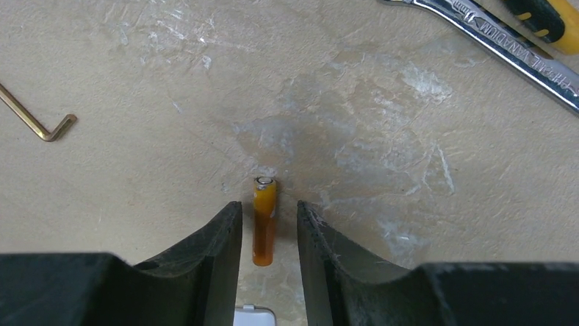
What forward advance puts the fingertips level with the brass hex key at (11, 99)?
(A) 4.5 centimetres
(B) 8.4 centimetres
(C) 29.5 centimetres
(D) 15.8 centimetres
(A) 4.5 centimetres
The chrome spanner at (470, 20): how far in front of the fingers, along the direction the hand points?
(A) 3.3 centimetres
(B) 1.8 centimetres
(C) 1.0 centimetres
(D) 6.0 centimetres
(A) 3.3 centimetres
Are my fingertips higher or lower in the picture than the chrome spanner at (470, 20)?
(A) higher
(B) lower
(B) lower
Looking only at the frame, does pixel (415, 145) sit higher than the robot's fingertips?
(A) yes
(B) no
(A) yes
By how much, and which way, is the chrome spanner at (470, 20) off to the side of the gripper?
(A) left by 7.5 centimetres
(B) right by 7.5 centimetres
(B) right by 7.5 centimetres
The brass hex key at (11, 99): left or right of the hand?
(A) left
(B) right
(A) left
